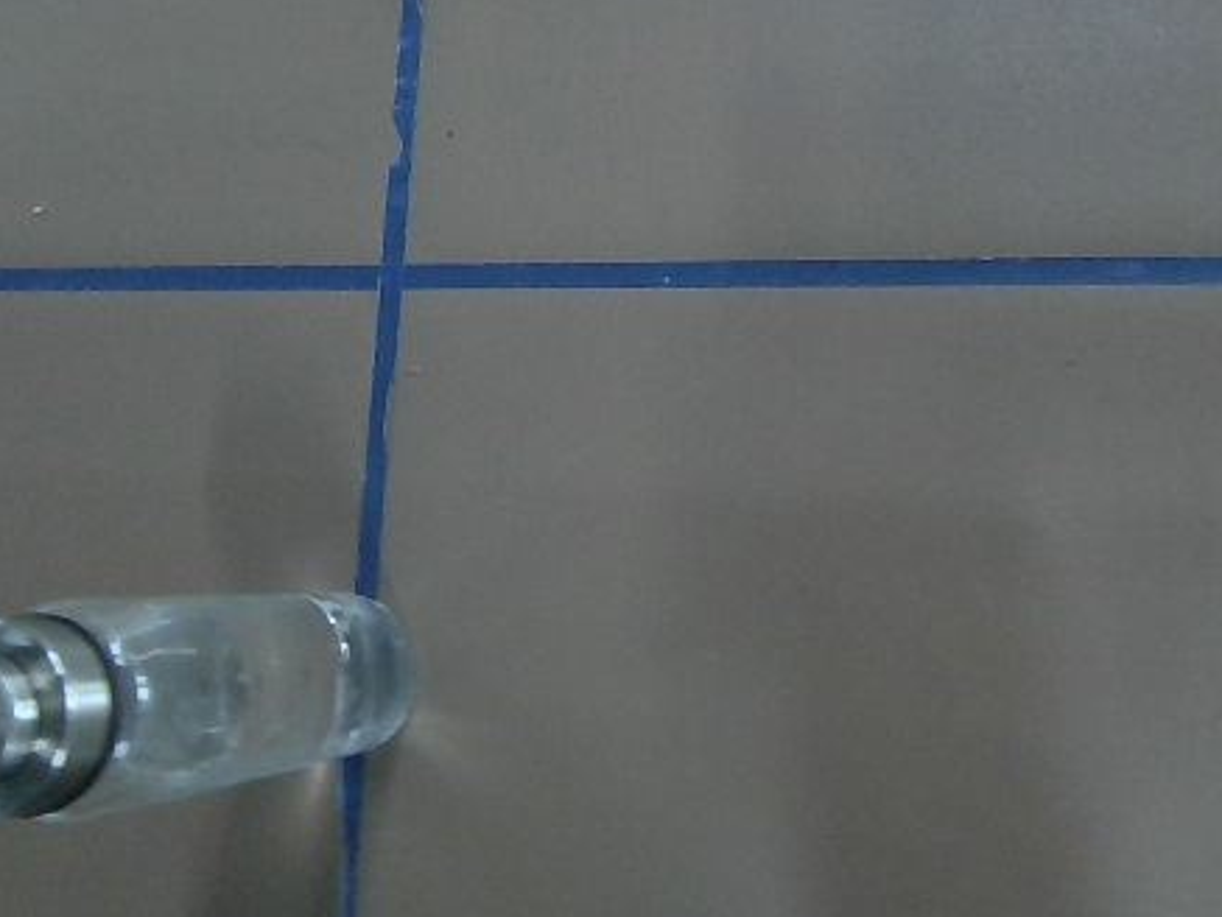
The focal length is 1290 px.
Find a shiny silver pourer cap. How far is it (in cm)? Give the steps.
Position in the image: (9, 722)
Endpoints: (8, 619), (8, 817)
Size in the image = 817 − 619 = 198 px
True size ≈ 5.1 cm
Depth = focal length × true size ÷ size in the image = 1290 × 5.1 ÷ 198 = 33.2 cm
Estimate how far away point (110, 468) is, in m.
0.524
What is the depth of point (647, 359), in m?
0.484
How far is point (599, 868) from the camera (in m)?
0.463
